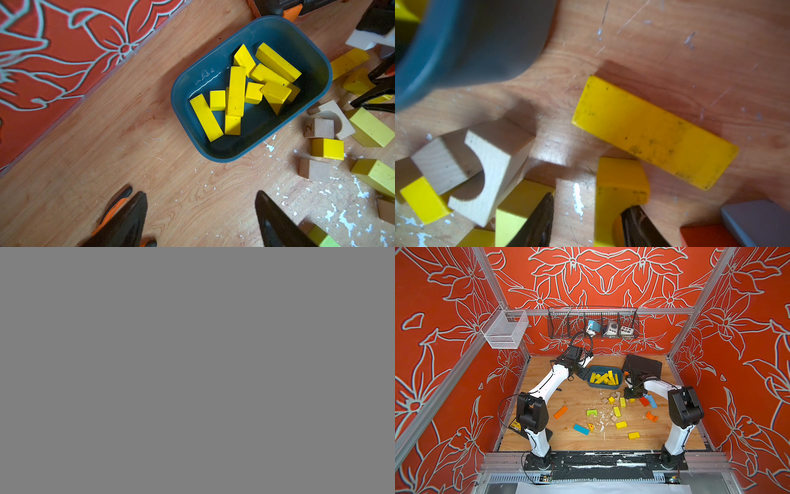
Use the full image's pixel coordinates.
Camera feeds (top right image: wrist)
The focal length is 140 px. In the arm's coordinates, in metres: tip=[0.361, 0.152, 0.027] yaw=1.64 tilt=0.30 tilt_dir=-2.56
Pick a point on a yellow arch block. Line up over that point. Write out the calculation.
Yellow arch block: at (619, 181)
Spot straight below the gripper: (592, 185)
Gap right in the picture: about 0.019 m
Gap up in the picture: about 0.023 m
Picture right, in the arm's axes = (cos(yaw), sin(yaw)) = (cos(1.64), sin(1.64)) = (-0.069, 0.998)
Picture up, in the arm's axes = (-sin(yaw), cos(yaw)) = (-0.998, -0.069)
Move = gap right * picture right + gap up * picture up = 0.019 * (-0.069, 0.998) + 0.023 * (-0.998, -0.069) = (-0.024, 0.017) m
Goal = tip + move = (0.361, 0.152) + (-0.024, 0.017) = (0.337, 0.169) m
Length of the move = sqrt((-0.024)^2 + 0.017^2) = 0.029 m
Lined up before the move (within 0.02 m)? 0.029 >= 0.02, so no
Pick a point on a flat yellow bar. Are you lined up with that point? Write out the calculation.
Flat yellow bar: at (651, 132)
Spot straight below the gripper: (592, 185)
Gap right in the picture: about 0.035 m
Gap up in the picture: about 0.047 m
Picture right, in the arm's axes = (cos(yaw), sin(yaw)) = (cos(1.64), sin(1.64)) = (-0.069, 0.998)
Picture up, in the arm's axes = (-sin(yaw), cos(yaw)) = (-0.998, -0.069)
Move = gap right * picture right + gap up * picture up = 0.035 * (-0.069, 0.998) + 0.047 * (-0.998, -0.069) = (-0.049, 0.032) m
Goal = tip + move = (0.361, 0.152) + (-0.049, 0.032) = (0.312, 0.184) m
Length of the move = sqrt((-0.049)^2 + 0.032^2) = 0.059 m
Lined up (within 0.02 m)? 0.059 >= 0.02, so no
